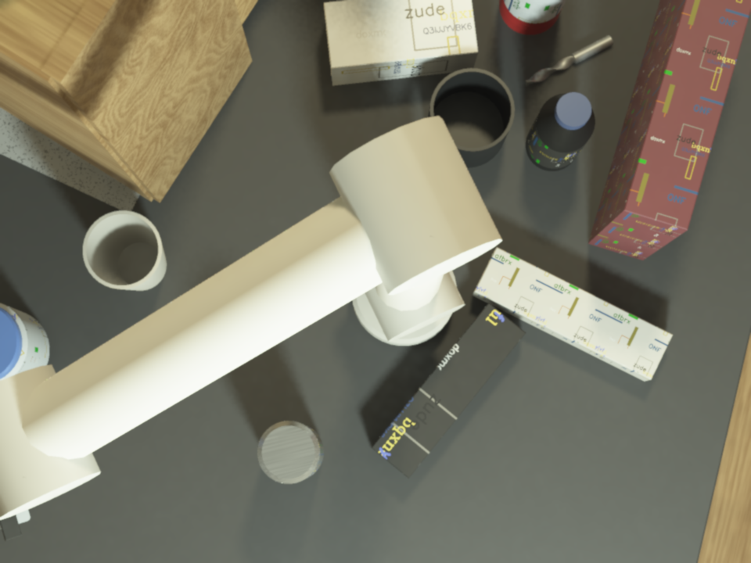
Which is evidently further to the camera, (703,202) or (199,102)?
(703,202)

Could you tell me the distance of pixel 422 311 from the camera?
1.27 meters

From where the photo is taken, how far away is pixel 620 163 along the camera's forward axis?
1.35 metres

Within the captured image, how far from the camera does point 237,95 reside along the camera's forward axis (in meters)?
1.44

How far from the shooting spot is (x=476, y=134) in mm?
1430

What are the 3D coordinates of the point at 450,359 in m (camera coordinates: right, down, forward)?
(0.068, 0.071, 1.371)

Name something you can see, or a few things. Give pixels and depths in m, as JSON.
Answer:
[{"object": "cup", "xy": [124, 252], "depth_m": 1.415}, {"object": "mug", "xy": [474, 112], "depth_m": 1.433}]

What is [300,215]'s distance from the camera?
142.4 centimetres

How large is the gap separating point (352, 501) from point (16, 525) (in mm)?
343

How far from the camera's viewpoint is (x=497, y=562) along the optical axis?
1389mm

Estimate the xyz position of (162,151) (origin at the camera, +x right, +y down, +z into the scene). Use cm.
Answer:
(-18.7, -11.4, 131.3)

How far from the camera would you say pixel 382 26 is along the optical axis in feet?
4.52

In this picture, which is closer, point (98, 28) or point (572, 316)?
point (98, 28)

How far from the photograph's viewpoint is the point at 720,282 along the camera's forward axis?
142.0cm

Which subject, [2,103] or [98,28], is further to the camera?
[2,103]

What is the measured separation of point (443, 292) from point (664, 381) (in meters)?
0.27

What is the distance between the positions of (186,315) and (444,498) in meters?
0.54

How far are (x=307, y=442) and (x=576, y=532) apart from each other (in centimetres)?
29.2
